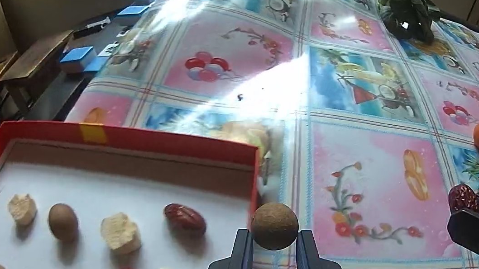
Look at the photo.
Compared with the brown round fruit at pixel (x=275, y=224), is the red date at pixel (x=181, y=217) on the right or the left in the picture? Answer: left
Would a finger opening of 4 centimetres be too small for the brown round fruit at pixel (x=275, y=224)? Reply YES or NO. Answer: NO
